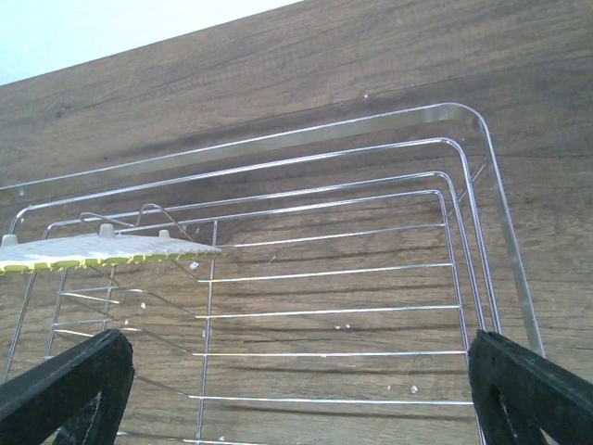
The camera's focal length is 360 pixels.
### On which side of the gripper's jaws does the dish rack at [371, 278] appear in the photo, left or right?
Right.

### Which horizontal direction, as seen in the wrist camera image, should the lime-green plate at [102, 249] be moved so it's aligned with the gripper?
Right.

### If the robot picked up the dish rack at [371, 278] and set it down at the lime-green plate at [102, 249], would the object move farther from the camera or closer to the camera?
Closer.

